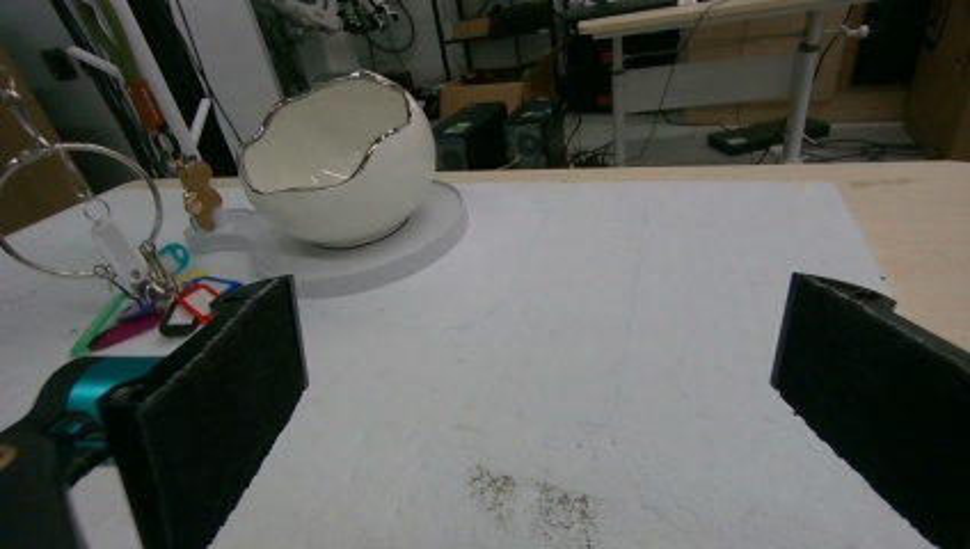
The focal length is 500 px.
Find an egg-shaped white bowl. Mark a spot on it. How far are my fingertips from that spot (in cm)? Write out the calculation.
Where the fingertips would meet: pixel (523, 312), depth: about 11.2 cm
Egg-shaped white bowl: pixel (337, 154), depth: about 39.2 cm
Ahead = object depth - fingertip depth = 39.2 - 11.2 = 28.0 cm
Right of the fingertips: about -12.5 cm
Down from the fingertips: about -10.4 cm
Distance = sqrt(ahead^2 + right^2 + down^2) = sqrt(28.0^2 + (-12.5)^2 + (-10.4)^2) = 32.4 cm
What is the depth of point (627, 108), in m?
1.739
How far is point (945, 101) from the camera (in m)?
1.599
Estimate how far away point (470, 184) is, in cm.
45.5
